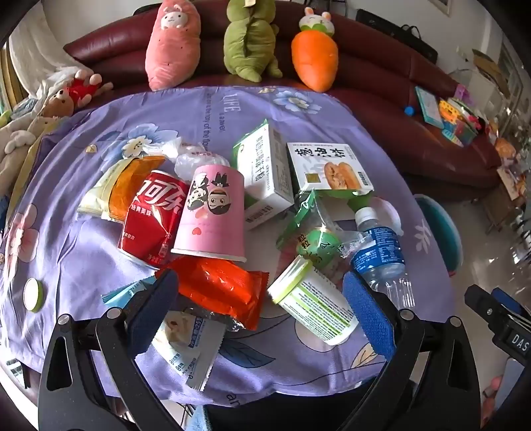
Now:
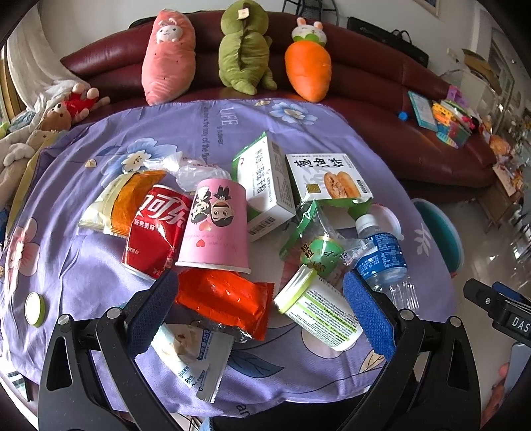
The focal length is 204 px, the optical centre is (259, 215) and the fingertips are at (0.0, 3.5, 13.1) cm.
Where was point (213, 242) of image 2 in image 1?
[209, 230]
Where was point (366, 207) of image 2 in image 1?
[366, 200]
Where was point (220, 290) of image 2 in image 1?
[214, 278]
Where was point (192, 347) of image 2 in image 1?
[184, 334]
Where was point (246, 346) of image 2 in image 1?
[238, 335]
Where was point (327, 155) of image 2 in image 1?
[328, 145]
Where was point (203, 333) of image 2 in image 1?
[196, 320]
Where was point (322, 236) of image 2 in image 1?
[319, 227]
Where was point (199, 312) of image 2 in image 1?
[192, 299]
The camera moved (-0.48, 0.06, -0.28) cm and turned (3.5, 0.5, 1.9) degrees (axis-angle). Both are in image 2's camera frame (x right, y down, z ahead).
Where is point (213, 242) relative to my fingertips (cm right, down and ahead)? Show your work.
Same point in image 1: (209, 230)
Lens distortion: small
Without the rotation = (209, 230) rotated by (-3.5, -0.5, -1.9) degrees = (208, 244)
Parallax in x = 208 − 213 = -5 px, too small to triangulate
Depth by eye ≈ 16.8 cm
Right of the camera = (x − centre x) × depth / focal length = (213 − 259) × 16.8 / 204 = -3.8 cm
Down from the camera = (y − centre y) × depth / focal length = (242 − 215) × 16.8 / 204 = 2.2 cm
Offset = (right, down, depth) − fingertips = (-3.8, 2.2, 16.8) − (0.0, 3.5, 13.1) = (-3.8, -1.3, 3.7) cm
Would the fingertips close on that exact spot? no
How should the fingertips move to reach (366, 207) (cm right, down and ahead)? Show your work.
Same point in image 1: (366, 200)
Lens distortion: too large to triangulate
Depth by eye ≈ 23.7 cm
Right of the camera ≈ 13.8 cm
Down from the camera ≈ -1.0 cm
Offset = (right, down, depth) − fingertips = (13.8, -1.0, 23.7) − (0.0, 3.5, 13.1) = (13.8, -4.5, 10.6) cm
Would the fingertips close on that exact spot? no
